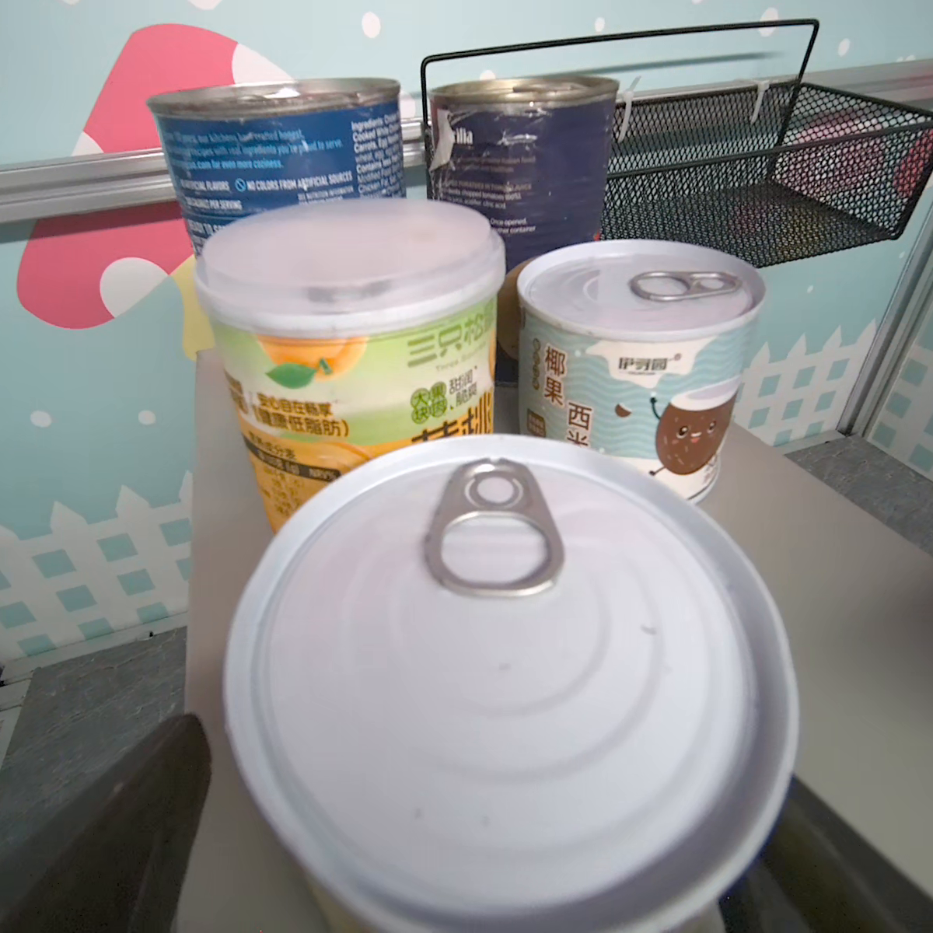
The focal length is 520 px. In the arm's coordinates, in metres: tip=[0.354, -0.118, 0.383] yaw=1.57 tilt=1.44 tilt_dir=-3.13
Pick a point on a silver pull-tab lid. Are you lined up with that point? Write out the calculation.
Silver pull-tab lid: pixel (491, 487)
Spot straight below the gripper: (443, 751)
Error right in the image ≈ 0.011 m
Error up in the image ≈ 0.026 m
Image right, in the arm's axes = (cos(yaw), sin(yaw)) = (cos(1.57), sin(1.57)) = (0.001, 1.000)
Image up, in the arm's axes = (-sin(yaw), cos(yaw)) = (-1.000, 0.001)
Move = error right * image right + error up * image up = 0.011 * (0.001, 1.000) + 0.026 * (-1.000, 0.001) = (-0.026, 0.011) m
New position = tip + move = (0.354, -0.118) + (-0.026, 0.011) = (0.328, -0.107) m
Distance to move = sqrt((-0.026)^2 + 0.011^2) = 0.028 m
Lined up (within 0.02 m)? 0.028 >= 0.02, so no
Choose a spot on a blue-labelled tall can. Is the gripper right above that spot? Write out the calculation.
Blue-labelled tall can: pixel (522, 134)
Spot straight below the gripper: (443, 751)
Error right in the image ≈ 0.033 m
Error up in the image ≈ 0.159 m
Image right, in the arm's axes = (cos(yaw), sin(yaw)) = (cos(1.57), sin(1.57)) = (0.001, 1.000)
Image up, in the arm's axes = (-sin(yaw), cos(yaw)) = (-1.000, 0.001)
Move = error right * image right + error up * image up = 0.033 * (0.001, 1.000) + 0.159 * (-1.000, 0.001) = (-0.159, 0.033) m
New position = tip + move = (0.354, -0.118) + (-0.159, 0.033) = (0.195, -0.085) m
Distance to move = sqrt((-0.159)^2 + 0.033^2) = 0.162 m
Lined up (within 0.02 m)? 0.162 >= 0.02, so no
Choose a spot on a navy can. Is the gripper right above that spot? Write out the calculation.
Navy can: pixel (278, 144)
Spot straight below the gripper: (443, 751)
Error right in the image ≈ -0.044 m
Error up in the image ≈ 0.128 m
Image right, in the arm's axes = (cos(yaw), sin(yaw)) = (cos(1.57), sin(1.57)) = (0.001, 1.000)
Image up, in the arm's axes = (-sin(yaw), cos(yaw)) = (-1.000, 0.001)
Move = error right * image right + error up * image up = -0.044 * (0.001, 1.000) + 0.128 * (-1.000, 0.001) = (-0.128, -0.044) m
New position = tip + move = (0.354, -0.118) + (-0.128, -0.044) = (0.226, -0.162) m
Distance to move = sqrt((-0.128)^2 + (-0.044)^2) = 0.135 m
Lined up (within 0.02 m)? 0.135 >= 0.02, so no
